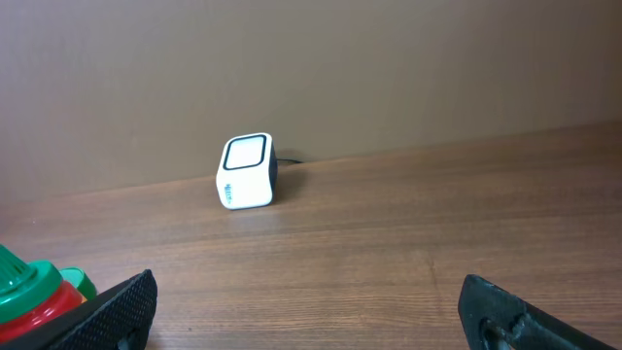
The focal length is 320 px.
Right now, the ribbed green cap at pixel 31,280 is twenty-eight centimetres from the gripper tips.
